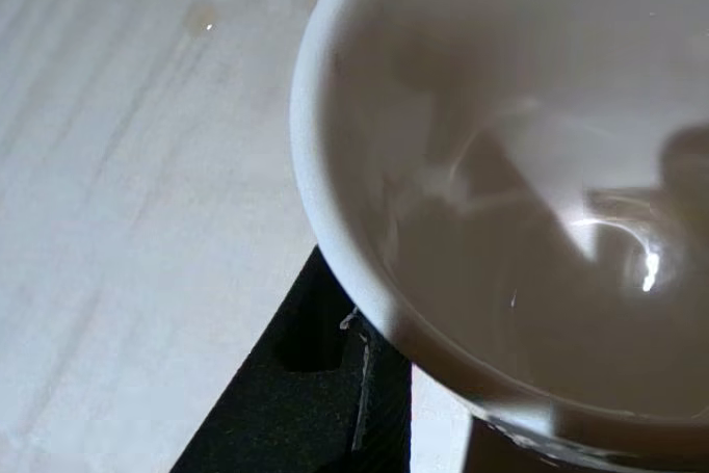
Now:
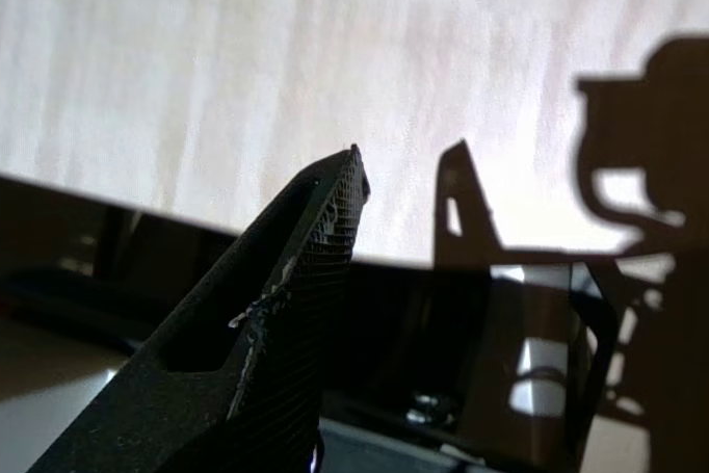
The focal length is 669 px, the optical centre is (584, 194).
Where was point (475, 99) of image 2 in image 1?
out of view
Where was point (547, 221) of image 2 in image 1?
out of view
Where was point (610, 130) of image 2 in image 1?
out of view
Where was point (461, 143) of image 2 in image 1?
out of view
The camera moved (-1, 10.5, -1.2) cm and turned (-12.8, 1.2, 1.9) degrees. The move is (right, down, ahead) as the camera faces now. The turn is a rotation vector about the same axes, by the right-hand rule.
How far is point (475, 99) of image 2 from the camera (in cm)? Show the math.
Same point in image 1: out of view, so can't triangulate
Depth by eye: about 19.8 cm
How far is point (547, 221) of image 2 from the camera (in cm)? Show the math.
Same point in image 1: out of view, so can't triangulate
Depth by eye: about 19.7 cm
